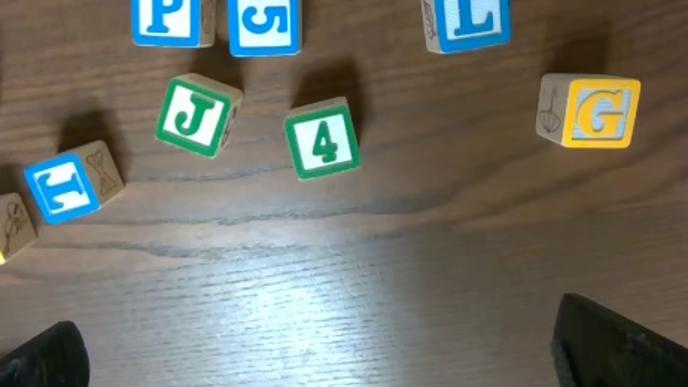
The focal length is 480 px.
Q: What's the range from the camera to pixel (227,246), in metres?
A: Roughly 0.267 m.
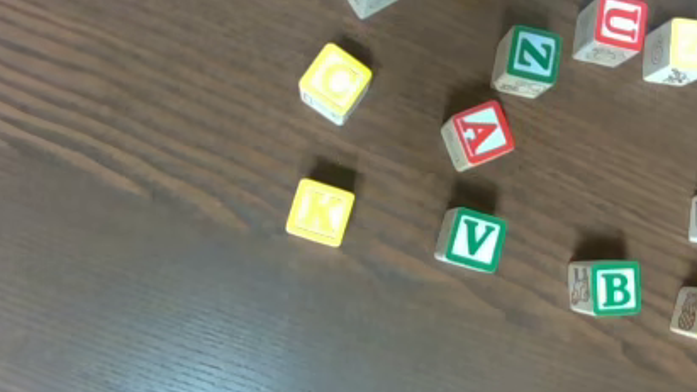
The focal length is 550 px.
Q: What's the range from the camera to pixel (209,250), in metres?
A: Roughly 0.322 m.
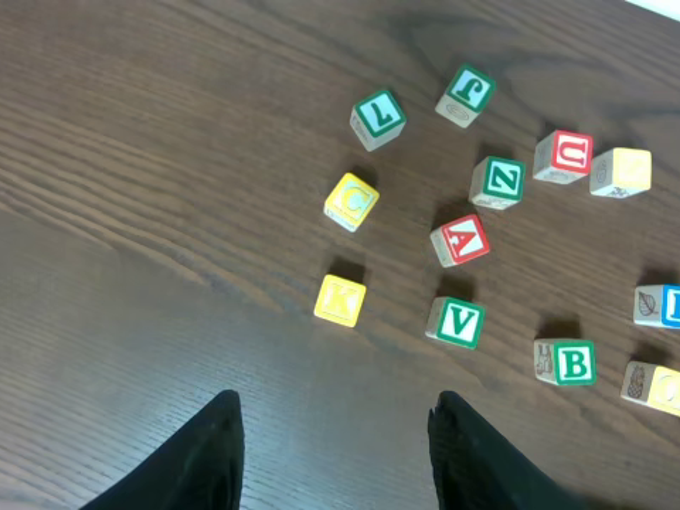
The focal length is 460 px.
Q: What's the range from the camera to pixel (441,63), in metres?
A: Roughly 0.379 m.
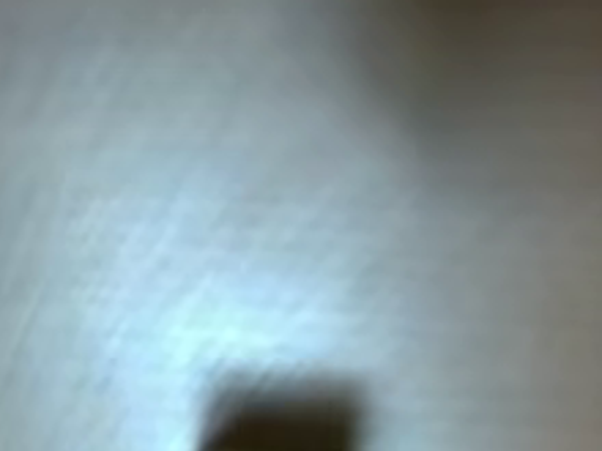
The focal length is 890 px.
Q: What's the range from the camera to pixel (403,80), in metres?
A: Roughly 0.126 m.
